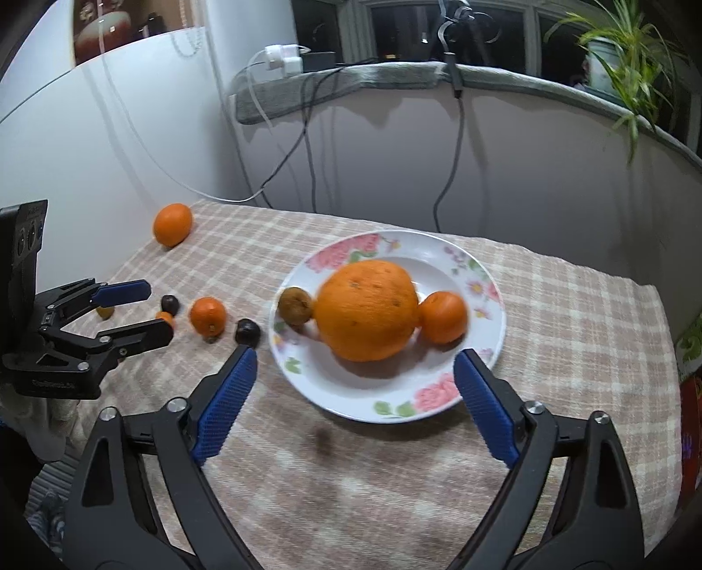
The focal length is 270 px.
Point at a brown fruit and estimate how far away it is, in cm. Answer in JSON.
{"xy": [296, 305], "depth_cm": 18.8}
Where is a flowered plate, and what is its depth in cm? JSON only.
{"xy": [439, 404], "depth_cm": 13.7}
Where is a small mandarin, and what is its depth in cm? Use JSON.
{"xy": [443, 316], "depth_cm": 17.2}
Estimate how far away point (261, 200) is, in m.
0.628
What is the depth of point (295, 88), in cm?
38.4
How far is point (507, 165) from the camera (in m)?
0.333
